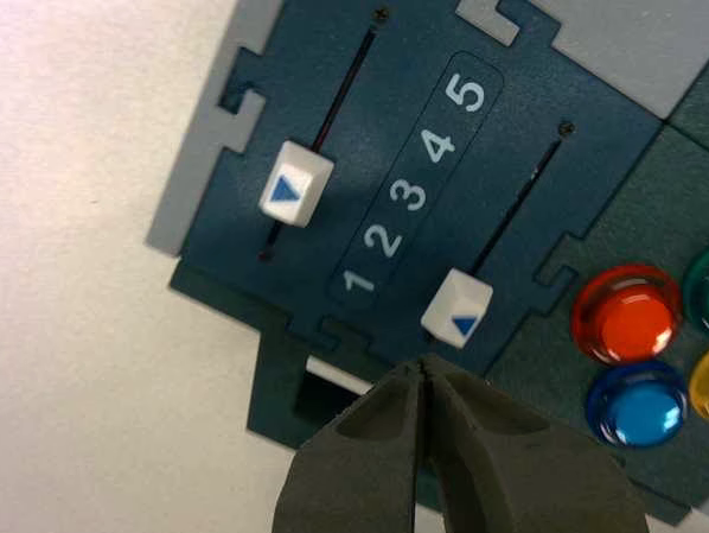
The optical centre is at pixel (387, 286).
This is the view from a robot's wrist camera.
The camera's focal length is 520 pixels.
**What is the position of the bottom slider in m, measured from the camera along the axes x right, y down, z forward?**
[0.019, 0.005, 0.141]

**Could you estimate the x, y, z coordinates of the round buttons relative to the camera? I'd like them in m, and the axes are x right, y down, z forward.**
[0.070, 0.008, 0.149]

